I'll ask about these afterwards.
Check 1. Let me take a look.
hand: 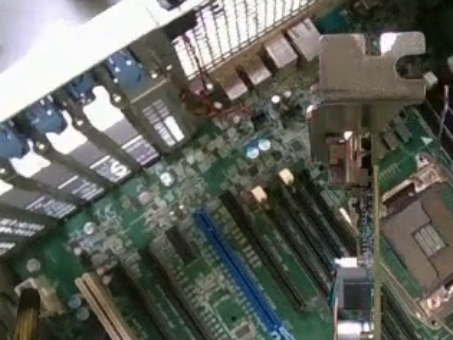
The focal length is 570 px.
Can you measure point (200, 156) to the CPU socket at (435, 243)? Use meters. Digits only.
0.165
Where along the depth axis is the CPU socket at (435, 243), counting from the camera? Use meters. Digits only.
0.357
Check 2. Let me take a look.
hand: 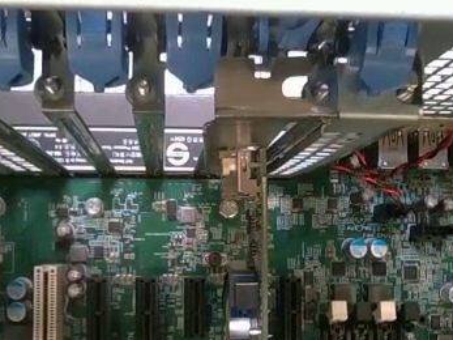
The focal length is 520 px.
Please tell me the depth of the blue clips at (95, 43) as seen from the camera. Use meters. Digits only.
0.103
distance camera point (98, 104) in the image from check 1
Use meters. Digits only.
0.279
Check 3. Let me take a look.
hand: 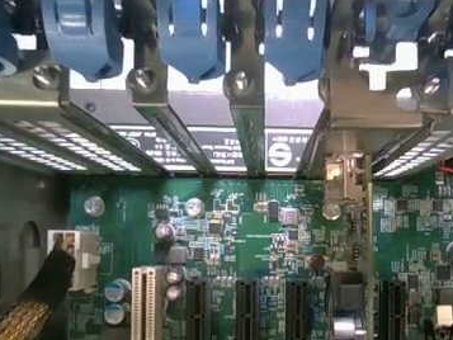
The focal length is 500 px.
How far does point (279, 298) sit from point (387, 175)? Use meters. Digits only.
0.069
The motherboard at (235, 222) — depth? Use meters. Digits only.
0.215
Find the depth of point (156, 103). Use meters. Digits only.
0.111
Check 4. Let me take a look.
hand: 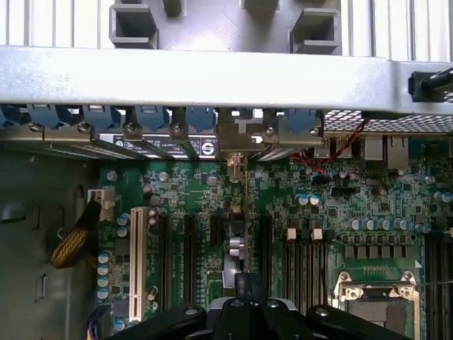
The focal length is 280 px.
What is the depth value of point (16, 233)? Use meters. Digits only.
0.145
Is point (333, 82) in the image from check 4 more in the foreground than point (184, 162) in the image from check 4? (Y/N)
Y
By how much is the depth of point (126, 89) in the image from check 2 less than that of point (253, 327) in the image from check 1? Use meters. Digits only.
0.239
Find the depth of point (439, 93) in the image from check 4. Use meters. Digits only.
0.086
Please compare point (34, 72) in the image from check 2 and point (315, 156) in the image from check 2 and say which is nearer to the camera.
point (34, 72) in the image from check 2
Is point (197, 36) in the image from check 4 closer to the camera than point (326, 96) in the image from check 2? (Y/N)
N
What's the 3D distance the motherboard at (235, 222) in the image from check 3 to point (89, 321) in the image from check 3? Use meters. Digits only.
0.073
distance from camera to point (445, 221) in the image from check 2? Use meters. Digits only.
0.238
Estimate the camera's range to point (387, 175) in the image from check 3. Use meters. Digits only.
0.198
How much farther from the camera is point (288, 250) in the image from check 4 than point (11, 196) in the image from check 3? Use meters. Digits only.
0.041
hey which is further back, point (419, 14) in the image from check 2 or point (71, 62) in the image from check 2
point (71, 62) in the image from check 2
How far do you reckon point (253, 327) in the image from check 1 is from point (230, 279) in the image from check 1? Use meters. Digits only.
0.034
